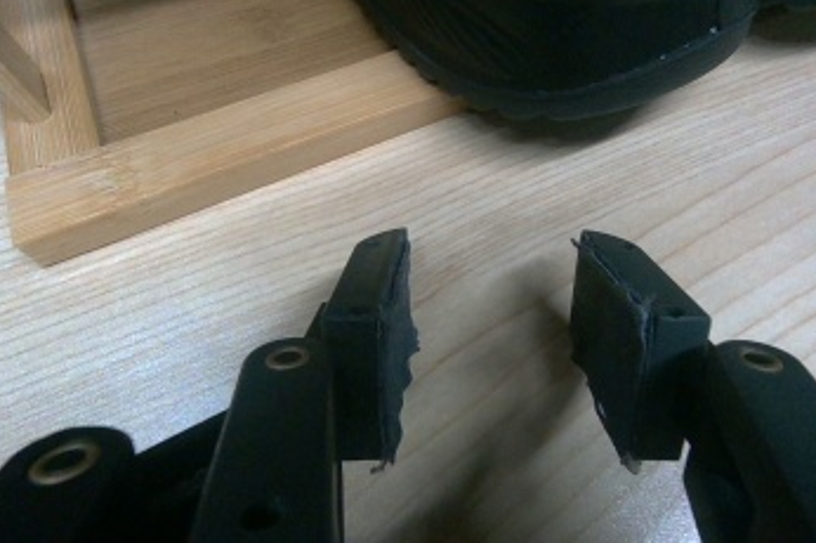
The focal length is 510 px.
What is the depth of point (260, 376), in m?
0.066
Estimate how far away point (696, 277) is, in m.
0.117
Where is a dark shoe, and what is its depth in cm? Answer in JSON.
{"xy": [562, 48], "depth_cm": 10.1}
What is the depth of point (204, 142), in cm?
12.0
